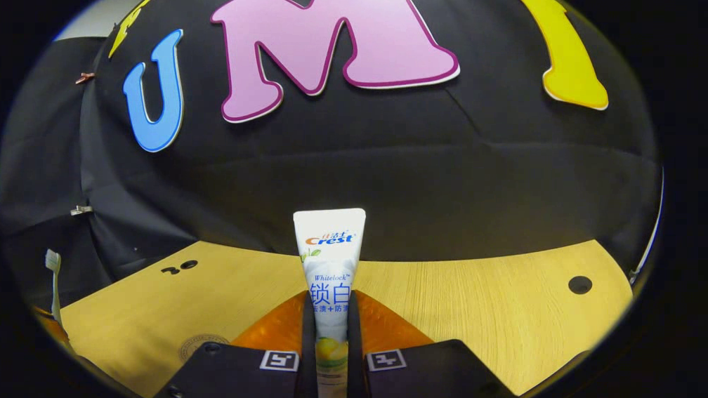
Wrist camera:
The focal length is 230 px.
Say how far the toothpaste at (329, 297) is from point (149, 251). In inches, please. Leave out the unit.
Answer:
34.2
How much distance separates the camera from the toothpaste at (329, 297)? In inches, please. Leave out the unit.
Answer:
4.8
How far does point (483, 169) lie from the point of view of this shot? In inches, please. Leave out the unit.
Answer:
11.6
